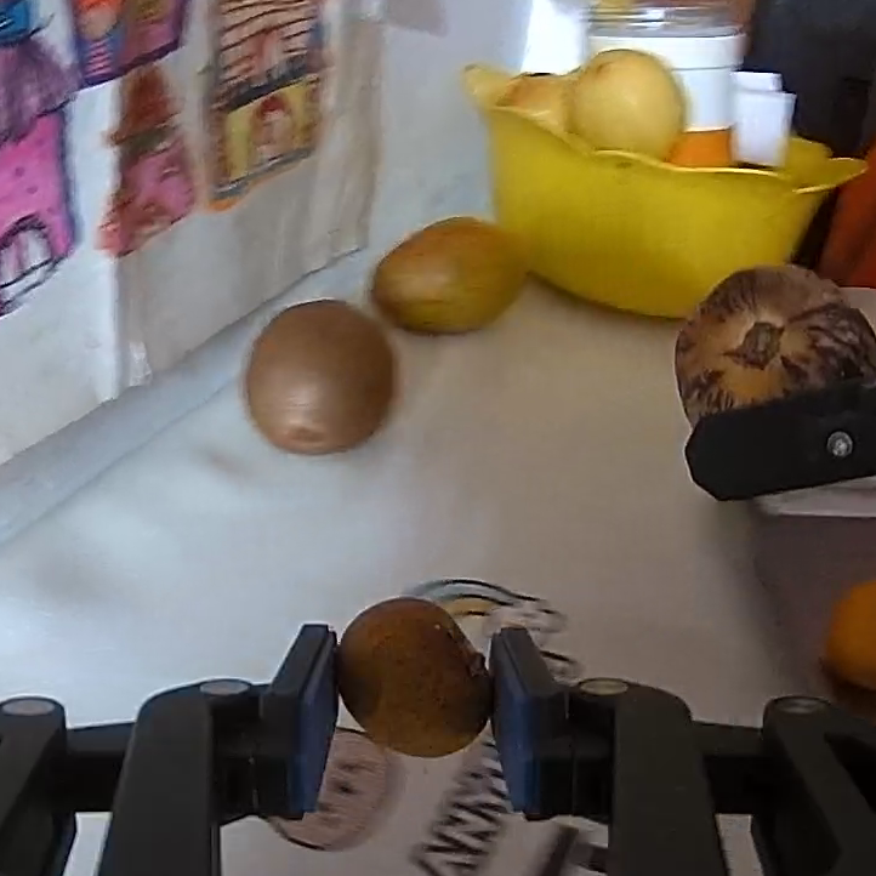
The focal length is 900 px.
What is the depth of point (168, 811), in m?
0.075
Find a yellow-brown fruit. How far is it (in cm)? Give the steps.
Position in the image: (450, 273)
Edges: (409, 236), (494, 322)
Apparent size = sqrt((494 - 409)^2 + (322 - 236)^2) = 121 px
True size ≈ 5.7 cm
Distance = focal length * true size / apparent size = 900 * 5.7 / 121 = 42.4 cm
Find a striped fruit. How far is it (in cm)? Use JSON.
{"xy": [778, 343], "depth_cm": 18.5}
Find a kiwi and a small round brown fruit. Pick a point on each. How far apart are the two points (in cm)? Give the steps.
Kiwi: at (320, 376), depth ≈ 30.9 cm
Small round brown fruit: at (414, 680), depth ≈ 14.0 cm
Difference in the image plane ≈ 6.6 cm
Depth difference = 30.9 - 14.0 = 16.9 cm
Total distance = sqrt(difference in the image plane^2 + depth difference^2) = sqrt(6.6^2 + 16.9^2) = 18.1 cm
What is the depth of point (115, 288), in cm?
26.7
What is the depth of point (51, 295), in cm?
24.6
